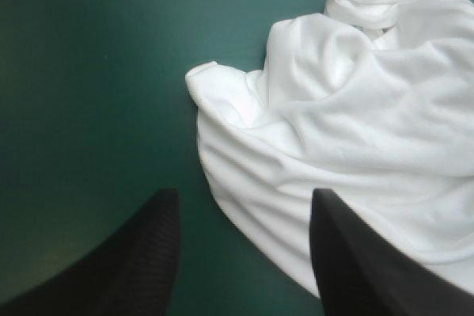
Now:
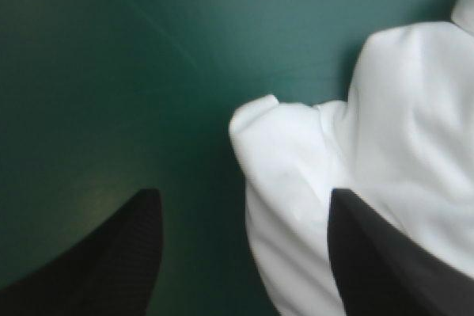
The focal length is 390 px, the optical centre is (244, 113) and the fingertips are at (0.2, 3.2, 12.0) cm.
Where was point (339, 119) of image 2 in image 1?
[258, 78]
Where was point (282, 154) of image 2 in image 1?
[219, 91]
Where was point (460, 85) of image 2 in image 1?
[318, 39]
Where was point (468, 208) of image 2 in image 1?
[322, 101]
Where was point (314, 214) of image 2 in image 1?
[239, 124]
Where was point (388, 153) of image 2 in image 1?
[284, 89]
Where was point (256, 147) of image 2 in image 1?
[202, 85]
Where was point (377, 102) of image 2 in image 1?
[278, 60]
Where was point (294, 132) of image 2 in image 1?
[227, 80]
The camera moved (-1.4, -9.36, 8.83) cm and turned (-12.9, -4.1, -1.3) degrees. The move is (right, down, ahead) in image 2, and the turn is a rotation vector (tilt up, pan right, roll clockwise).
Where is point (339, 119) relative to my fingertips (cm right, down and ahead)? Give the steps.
Same point in image 1: (258, 78)
Lens distortion: small
Corrected for the turn = (258, 78) rotated by (12.9, 4.1, 1.3) degrees = (289, -14)
Disparity in y = -14 − 119 = -133 px
Pixels from centre = -14 − 113 = -127 px
Depth = (focal length × move down − pixels from centre × move ahead) ÷ disparity = (390 × (-9.36) − (-127) × 8.83) ÷ (-133) = (-3650.4 − (-1121.41)) ÷ (-133) = -2528.99 ÷ (-133) = 19.0 cm
Right of the camera = (x − centre x) × depth ÷ focal length = (339 − 244) × 19.0 ÷ 390 = 4.6 cm
Down from the camera = (y − centre y) × depth ÷ focal length = (119 − 113) × 19.0 ÷ 390 = 0.3 cm
From the fingertips = (right, down, depth) − fingertips = (4.6, 0.3, 19.0) − (0.2, 3.2, 12.0) = (4.4, -2.9, 7.0) cm
Would the fingertips close on that exact spot? no
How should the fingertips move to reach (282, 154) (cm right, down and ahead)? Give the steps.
Same point in image 1: (219, 91)
Lens distortion: small
Corrected for the turn = (219, 91) rotated by (12.9, 4.1, 1.3) degrees = (248, 0)
Disparity in y = 0 − 154 = -154 px
Pixels from centre = 0 − 113 = -113 px
Depth = (focal length × move down − pixels from centre × move ahead) ÷ disparity = (390 × (-9.36) − (-113) × 8.83) ÷ (-154) = (-3650.4 − (-997.79)) ÷ (-154) = -2652.61 ÷ (-154) = 17.2 cm
Right of the camera = (x − centre x) × depth ÷ focal length = (282 − 244) × 17.2 ÷ 390 = 1.7 cm
Down from the camera = (y − centre y) × depth ÷ focal length = (154 − 113) × 17.2 ÷ 390 = 1.8 cm
From the fingertips = (right, down, depth) − fingertips = (1.7, 1.8, 17.2) − (0.2, 3.2, 12.0) = (1.5, -1.4, 5.2) cm
Would the fingertips close on that exact spot? no
